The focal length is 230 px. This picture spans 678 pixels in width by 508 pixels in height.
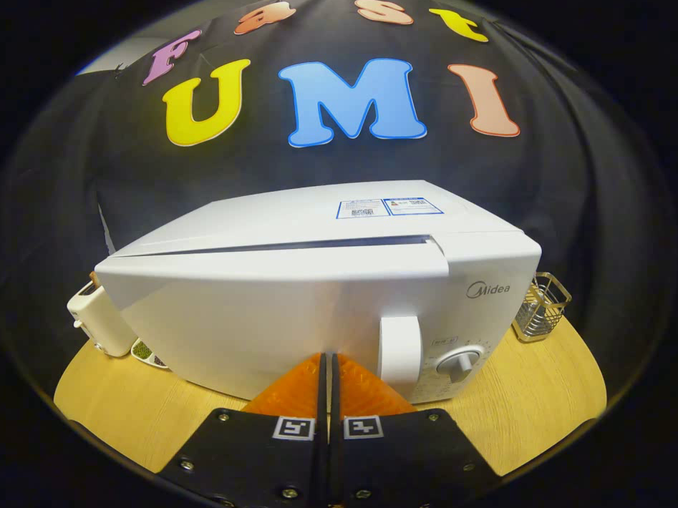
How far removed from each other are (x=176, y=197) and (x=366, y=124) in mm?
583

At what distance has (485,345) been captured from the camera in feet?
0.475

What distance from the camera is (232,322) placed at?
0.444 feet

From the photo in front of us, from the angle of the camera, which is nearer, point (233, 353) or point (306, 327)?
point (306, 327)

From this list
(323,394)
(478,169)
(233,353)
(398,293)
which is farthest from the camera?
(478,169)

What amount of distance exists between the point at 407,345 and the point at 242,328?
104 millimetres

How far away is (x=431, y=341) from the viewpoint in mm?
140

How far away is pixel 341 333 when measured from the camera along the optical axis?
0.433 ft

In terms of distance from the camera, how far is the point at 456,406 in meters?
0.209

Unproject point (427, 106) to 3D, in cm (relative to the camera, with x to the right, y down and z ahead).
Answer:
(22.1, -42.6, 44.2)

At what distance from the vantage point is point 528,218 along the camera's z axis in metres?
0.503

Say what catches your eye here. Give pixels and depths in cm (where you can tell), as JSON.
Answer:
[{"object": "dial", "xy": [459, 363], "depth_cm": 14.5}, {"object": "handle", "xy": [399, 350], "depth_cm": 11.1}, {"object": "white appliance", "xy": [97, 318]}, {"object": "wooden table", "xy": [534, 397]}, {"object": "microwave", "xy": [312, 282], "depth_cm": 11.3}, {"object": "wire basket", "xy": [541, 308]}]

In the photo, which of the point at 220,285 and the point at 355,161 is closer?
the point at 220,285

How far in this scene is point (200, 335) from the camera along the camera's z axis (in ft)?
0.496

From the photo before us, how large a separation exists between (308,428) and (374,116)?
0.622 m

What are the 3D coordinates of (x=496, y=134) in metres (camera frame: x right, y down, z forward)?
(0.419, -0.369, 0.437)

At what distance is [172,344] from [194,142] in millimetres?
623

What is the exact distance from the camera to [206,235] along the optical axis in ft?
0.557
